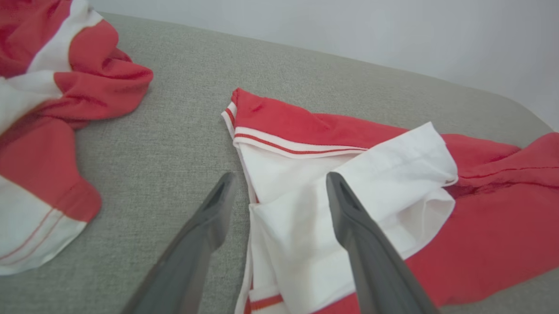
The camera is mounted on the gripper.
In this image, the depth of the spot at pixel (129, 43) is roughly twenty-three centimetres.
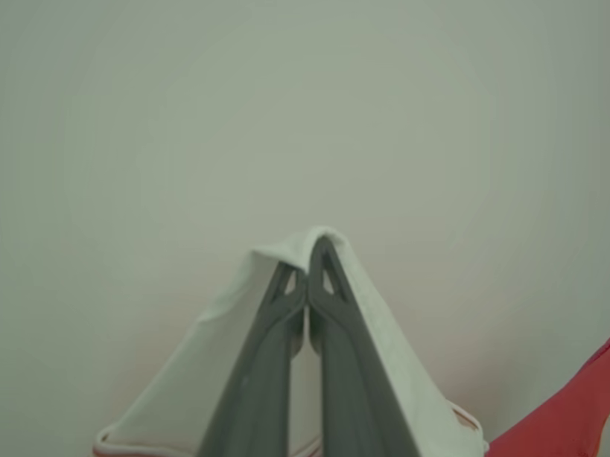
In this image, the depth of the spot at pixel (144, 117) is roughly nineteen centimetres.
